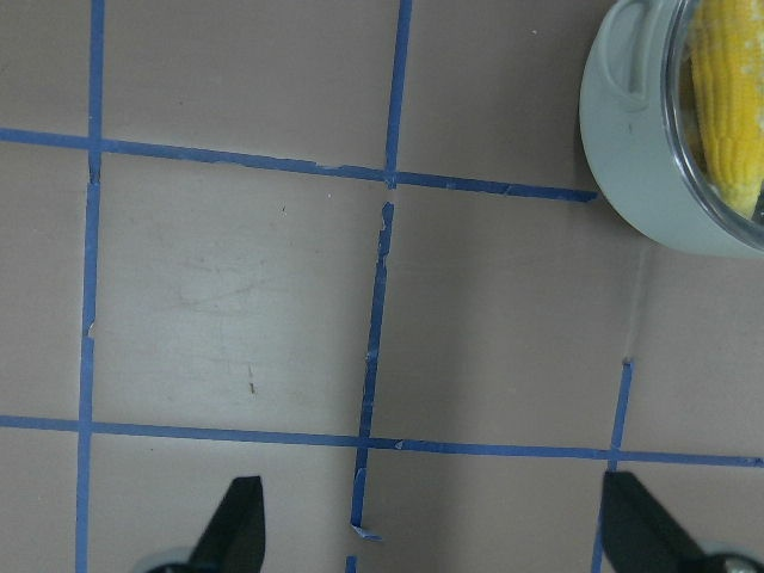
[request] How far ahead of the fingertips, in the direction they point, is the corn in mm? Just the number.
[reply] 252
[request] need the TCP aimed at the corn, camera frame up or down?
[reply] up
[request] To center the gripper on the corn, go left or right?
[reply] right
